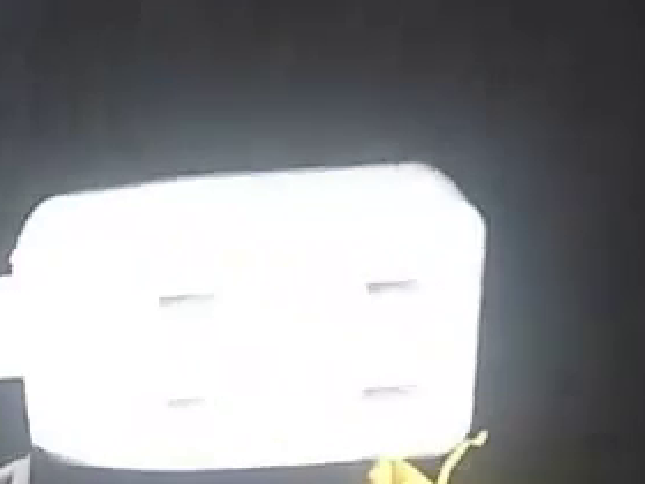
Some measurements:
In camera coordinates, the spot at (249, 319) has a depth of 111 mm.
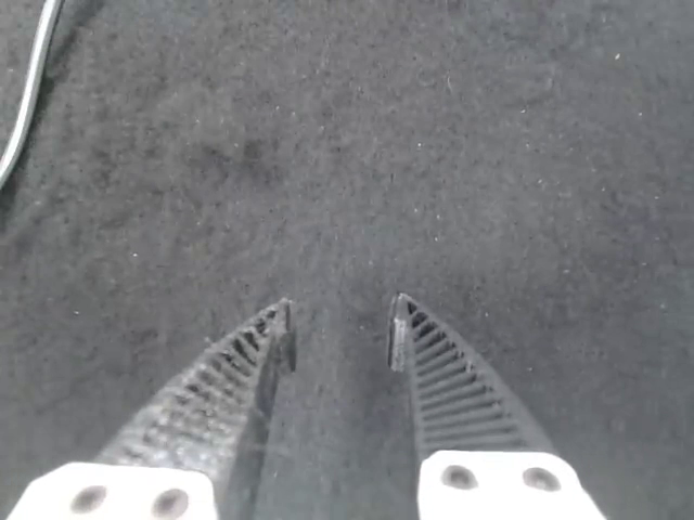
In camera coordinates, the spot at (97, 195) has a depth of 166 mm.
